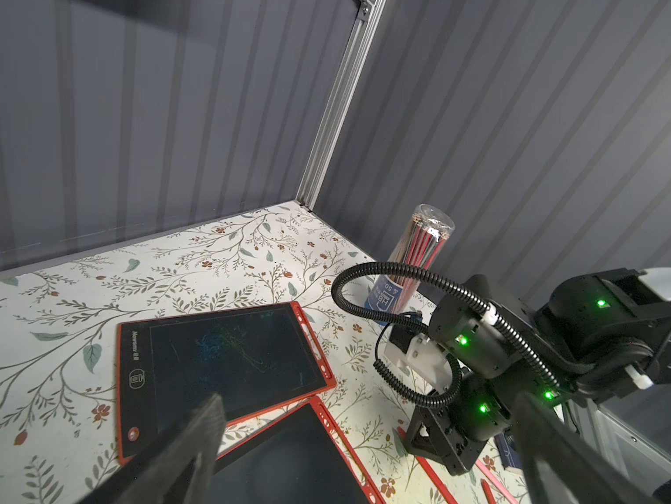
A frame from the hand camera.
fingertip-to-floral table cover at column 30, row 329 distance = 390 millimetres.
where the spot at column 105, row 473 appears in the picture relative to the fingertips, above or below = Below.
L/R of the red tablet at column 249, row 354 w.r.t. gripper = Left.
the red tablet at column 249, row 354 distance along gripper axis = 206 millimetres.
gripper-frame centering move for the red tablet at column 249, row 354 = Left by 144 millimetres, then down by 199 millimetres.
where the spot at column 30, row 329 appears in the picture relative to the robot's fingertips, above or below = Above.
